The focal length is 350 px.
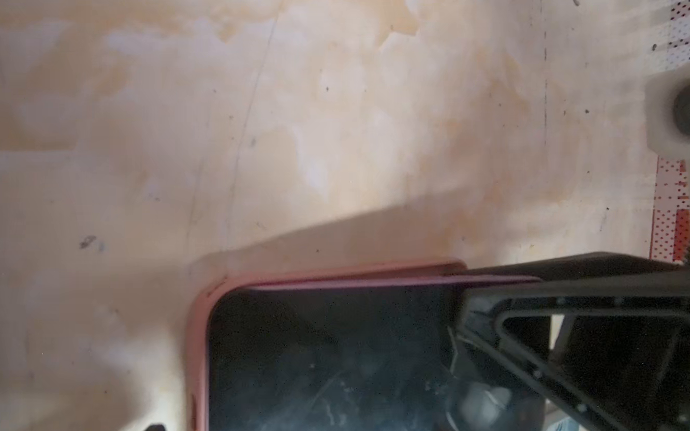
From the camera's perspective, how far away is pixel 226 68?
0.367ft

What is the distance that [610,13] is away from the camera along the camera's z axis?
0.36m

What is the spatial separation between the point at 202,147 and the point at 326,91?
56mm

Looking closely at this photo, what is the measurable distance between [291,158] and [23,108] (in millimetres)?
78

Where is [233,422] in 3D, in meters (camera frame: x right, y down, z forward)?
(-0.035, 0.061, 0.102)

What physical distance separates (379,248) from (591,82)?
28.1 centimetres

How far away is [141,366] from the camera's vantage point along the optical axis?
0.09m

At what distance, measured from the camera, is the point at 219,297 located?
0.10 metres

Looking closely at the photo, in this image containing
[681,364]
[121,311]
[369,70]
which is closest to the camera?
[121,311]

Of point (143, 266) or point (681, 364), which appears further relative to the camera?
point (681, 364)

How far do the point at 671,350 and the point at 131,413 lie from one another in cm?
16.7

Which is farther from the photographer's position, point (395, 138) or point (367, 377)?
point (395, 138)

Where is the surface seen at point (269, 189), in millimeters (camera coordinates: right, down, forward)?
(-27, -8, 123)

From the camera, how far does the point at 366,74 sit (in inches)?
6.09

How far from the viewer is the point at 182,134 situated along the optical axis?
4.03 inches

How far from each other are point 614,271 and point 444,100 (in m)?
0.10

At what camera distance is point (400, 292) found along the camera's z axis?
13.6cm

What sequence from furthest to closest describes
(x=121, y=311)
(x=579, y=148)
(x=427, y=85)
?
(x=579, y=148), (x=427, y=85), (x=121, y=311)

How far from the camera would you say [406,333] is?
0.14 meters

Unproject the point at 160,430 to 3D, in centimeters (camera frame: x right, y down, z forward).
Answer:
(-5.1, 5.5, 8.6)

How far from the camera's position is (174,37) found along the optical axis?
0.331 feet

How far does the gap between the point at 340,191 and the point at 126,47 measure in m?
0.09

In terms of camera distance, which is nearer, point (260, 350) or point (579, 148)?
point (260, 350)
